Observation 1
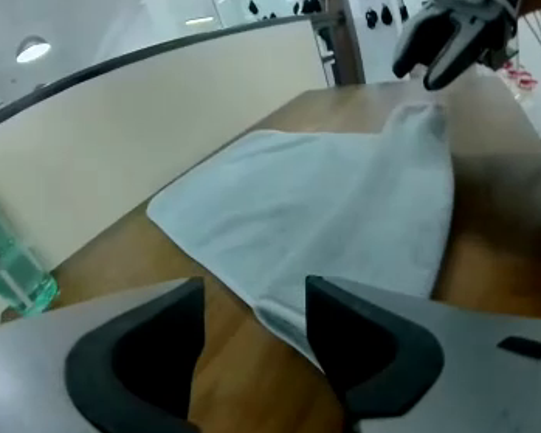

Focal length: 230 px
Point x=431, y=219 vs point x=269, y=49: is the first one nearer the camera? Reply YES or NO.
YES
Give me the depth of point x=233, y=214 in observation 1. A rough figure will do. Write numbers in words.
three hundred three millimetres
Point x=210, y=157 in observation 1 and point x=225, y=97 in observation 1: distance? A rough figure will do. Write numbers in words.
one hundred fifty-seven millimetres
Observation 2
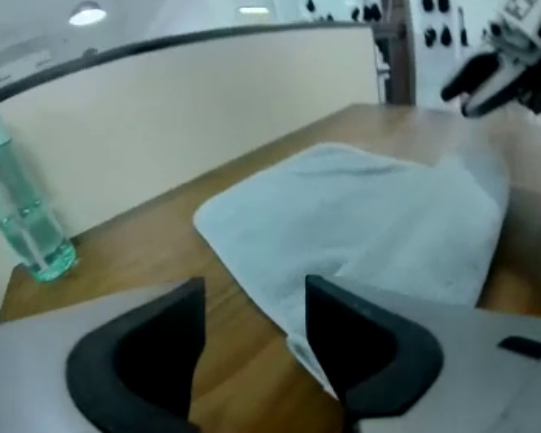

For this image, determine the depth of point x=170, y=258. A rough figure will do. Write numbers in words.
two hundred seventy-six millimetres
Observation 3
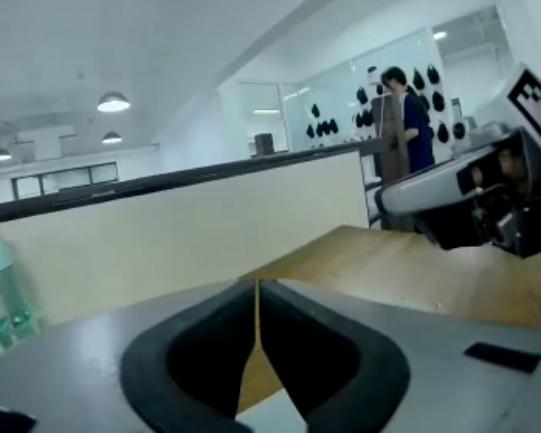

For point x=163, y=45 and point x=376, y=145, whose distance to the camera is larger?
point x=163, y=45
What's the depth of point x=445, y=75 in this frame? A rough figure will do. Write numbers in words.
two thousand one hundred three millimetres
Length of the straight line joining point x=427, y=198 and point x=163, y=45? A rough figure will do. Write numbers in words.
four thousand one hundred ninety-two millimetres
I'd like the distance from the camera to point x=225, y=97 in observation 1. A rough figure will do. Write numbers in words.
five hundred one millimetres
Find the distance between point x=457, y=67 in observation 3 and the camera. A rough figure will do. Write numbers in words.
two thousand four hundred thirteen millimetres
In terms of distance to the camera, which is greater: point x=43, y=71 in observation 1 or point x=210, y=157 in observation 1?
point x=43, y=71 in observation 1
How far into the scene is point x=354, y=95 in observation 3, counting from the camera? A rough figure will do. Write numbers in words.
two thousand nine hundred ninety-five millimetres
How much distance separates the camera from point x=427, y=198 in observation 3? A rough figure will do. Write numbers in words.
one hundred sixty-one millimetres
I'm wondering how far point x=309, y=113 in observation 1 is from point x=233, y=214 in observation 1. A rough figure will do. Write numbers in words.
three hundred sixty-four millimetres
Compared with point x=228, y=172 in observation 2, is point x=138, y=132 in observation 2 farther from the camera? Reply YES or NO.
NO
